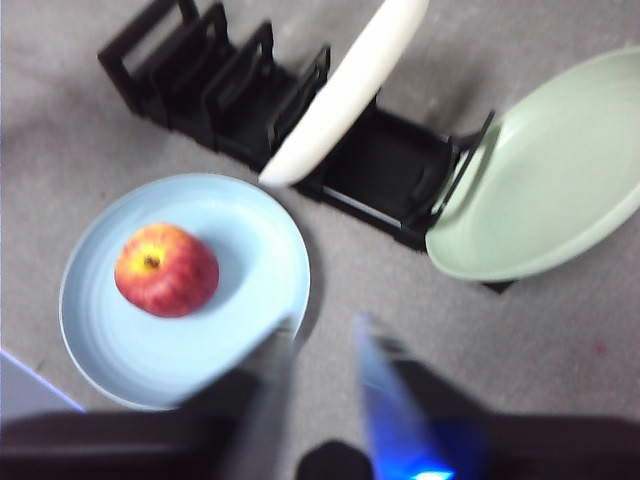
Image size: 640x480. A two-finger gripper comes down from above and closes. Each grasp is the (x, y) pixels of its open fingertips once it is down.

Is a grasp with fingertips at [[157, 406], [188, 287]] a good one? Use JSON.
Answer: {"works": false, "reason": "finger_hits_object"}

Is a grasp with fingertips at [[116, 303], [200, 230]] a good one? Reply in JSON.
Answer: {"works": true}

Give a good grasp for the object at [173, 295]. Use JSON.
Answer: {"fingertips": [[124, 318], [214, 236]]}

